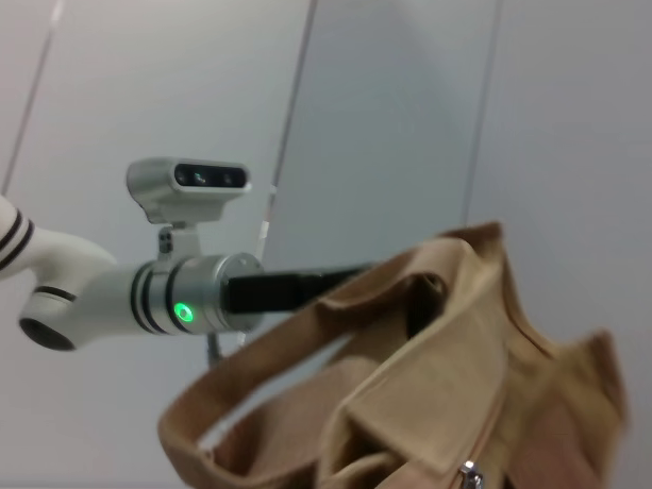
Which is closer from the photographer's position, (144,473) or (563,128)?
(563,128)

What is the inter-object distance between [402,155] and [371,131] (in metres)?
0.082

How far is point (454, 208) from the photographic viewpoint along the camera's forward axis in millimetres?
809

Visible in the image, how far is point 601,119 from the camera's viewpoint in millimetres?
698

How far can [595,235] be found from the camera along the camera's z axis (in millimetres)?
670

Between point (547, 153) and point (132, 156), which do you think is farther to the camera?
point (132, 156)

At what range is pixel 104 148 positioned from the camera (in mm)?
900

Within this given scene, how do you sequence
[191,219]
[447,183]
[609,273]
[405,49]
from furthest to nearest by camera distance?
[405,49] → [447,183] → [609,273] → [191,219]

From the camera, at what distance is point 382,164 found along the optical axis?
3.014ft

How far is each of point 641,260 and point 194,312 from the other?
44.7 centimetres

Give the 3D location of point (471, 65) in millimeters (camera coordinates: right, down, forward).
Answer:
(192, -236, 850)

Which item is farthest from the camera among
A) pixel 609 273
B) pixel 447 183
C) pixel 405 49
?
pixel 405 49

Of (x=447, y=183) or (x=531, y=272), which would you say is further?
(x=447, y=183)

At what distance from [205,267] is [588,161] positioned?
47.1 cm

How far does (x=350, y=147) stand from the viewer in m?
0.977

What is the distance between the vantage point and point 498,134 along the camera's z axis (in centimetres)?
79.2

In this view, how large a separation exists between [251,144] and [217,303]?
692mm

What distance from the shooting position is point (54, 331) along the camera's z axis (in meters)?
0.490

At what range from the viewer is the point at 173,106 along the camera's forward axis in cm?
96.8

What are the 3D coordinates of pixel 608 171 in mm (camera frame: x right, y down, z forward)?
(295, -76, 677)

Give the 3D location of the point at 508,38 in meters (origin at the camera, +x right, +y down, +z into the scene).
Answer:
(0.232, -0.261, 0.820)

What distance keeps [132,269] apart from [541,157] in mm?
492

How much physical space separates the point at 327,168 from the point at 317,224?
0.092m
